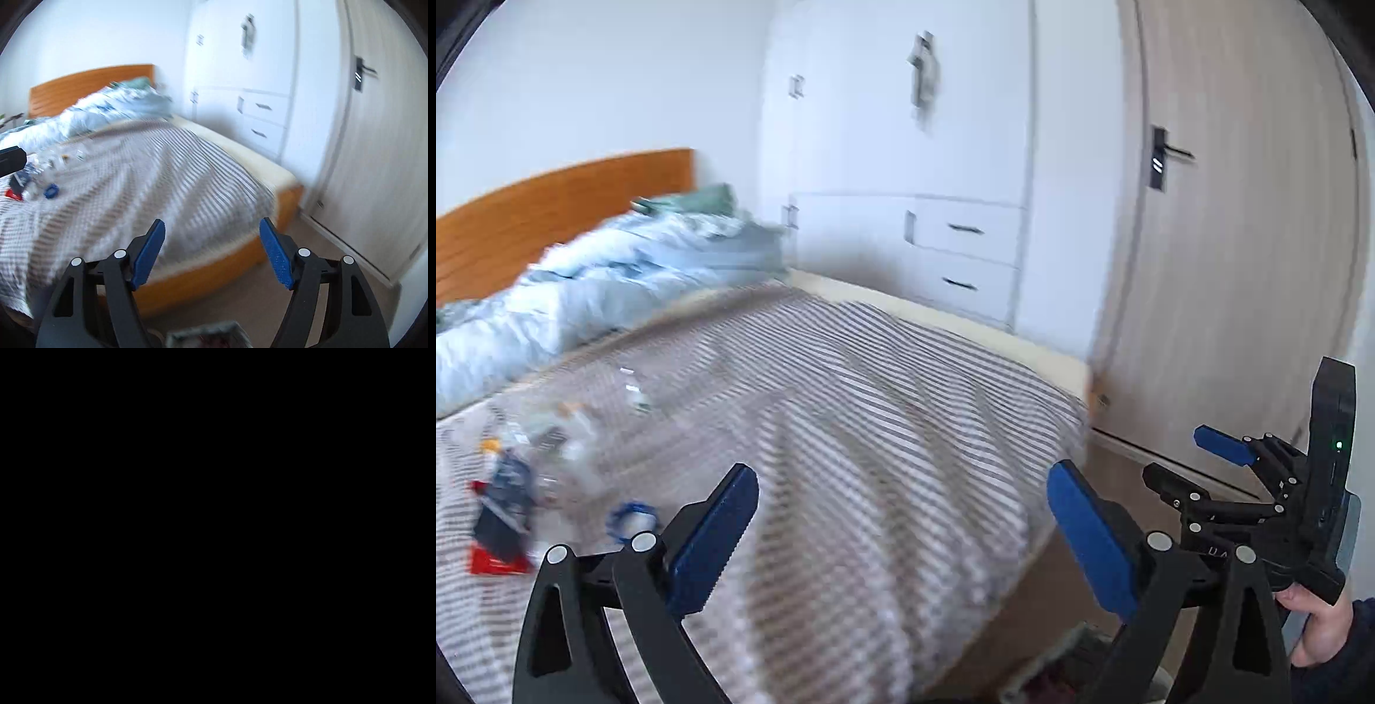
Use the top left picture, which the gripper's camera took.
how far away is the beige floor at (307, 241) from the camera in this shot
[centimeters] around 78.9 centimeters
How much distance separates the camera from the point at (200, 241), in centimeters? around 28.1 centimeters
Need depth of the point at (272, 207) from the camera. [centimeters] around 38.9 centimeters
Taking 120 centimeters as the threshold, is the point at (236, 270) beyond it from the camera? no
